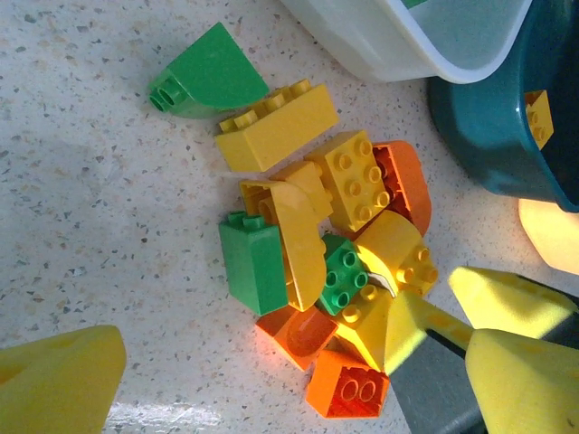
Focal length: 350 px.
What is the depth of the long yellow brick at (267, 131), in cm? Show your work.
Physical size ≈ 5.6 cm
Opposite edges: (224, 157), (330, 96)
Size in pixels = √((330 - 224)² + (157 - 96)²) = 122 px
Distance from the camera = focal length × physical size / size in pixels = 350 × 5.6 / 122 = 16.1 cm
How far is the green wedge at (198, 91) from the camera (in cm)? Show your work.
Physical size ≈ 3.8 cm
Opposite edges: (171, 113), (245, 56)
Size in pixels = √((245 - 171)² + (113 - 56)²) = 93 px
Distance from the camera = focal length × physical size / size in pixels = 350 × 3.8 / 93 = 14.3 cm
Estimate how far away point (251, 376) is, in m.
0.192
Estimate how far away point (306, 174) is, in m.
0.178
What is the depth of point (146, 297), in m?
0.157
